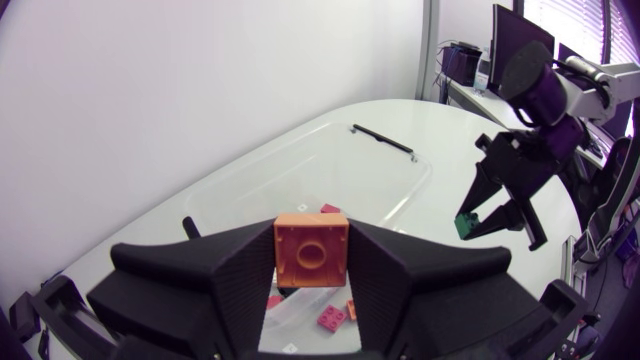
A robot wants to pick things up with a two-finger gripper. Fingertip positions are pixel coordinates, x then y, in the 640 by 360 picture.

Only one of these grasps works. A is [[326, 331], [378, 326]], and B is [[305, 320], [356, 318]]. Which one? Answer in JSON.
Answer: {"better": "B", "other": "slips"}

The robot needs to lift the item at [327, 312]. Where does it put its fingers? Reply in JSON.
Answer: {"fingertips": [[316, 311], [347, 328]]}

